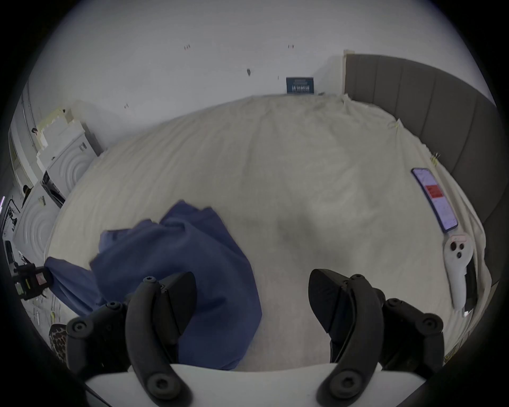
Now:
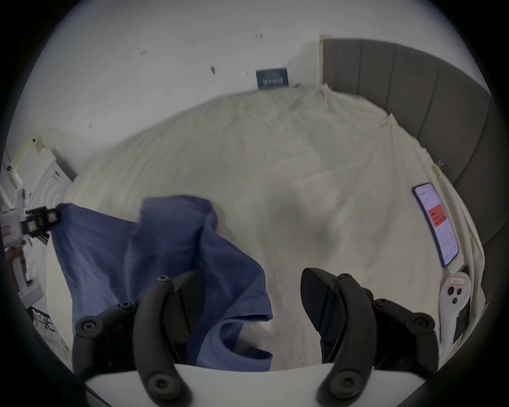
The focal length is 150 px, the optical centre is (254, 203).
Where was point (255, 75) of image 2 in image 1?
[285, 81]
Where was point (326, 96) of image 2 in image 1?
[345, 103]
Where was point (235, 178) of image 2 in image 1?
[272, 147]
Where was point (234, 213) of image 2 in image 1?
[271, 165]
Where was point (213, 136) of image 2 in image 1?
[252, 122]
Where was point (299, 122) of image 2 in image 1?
[321, 118]
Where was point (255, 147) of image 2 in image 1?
[286, 131]
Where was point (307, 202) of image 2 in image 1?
[324, 163]
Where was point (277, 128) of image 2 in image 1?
[304, 121]
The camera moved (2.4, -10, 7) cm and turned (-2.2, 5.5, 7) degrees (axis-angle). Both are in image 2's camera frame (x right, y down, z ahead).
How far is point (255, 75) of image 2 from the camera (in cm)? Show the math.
Same point in image 1: (285, 81)
Lens distortion: too large to triangulate
Estimated depth ~ 62.5 cm
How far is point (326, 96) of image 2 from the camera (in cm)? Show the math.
Same point in image 1: (345, 103)
Lens distortion: too large to triangulate
Estimated depth ~ 42.0 cm
